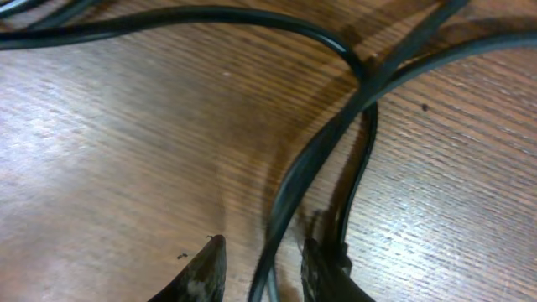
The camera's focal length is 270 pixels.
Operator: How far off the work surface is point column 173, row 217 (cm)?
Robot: 0.0 cm
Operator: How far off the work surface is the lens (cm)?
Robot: 8.4 cm
